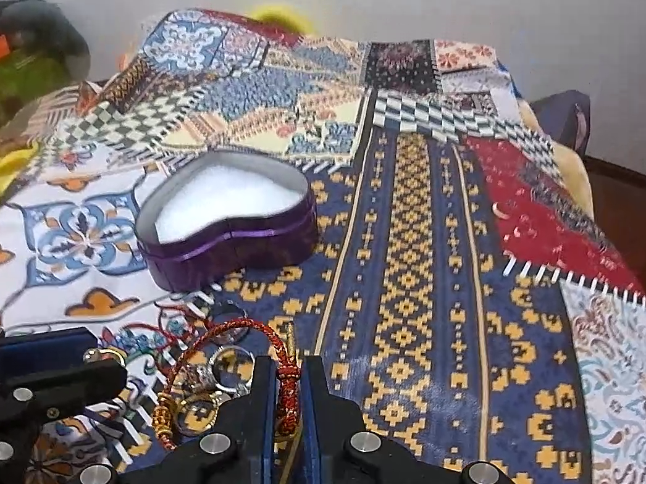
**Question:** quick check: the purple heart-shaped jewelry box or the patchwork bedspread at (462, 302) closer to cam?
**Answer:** That's the patchwork bedspread.

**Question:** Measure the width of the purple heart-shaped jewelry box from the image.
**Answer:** It's about 9.7 centimeters across.

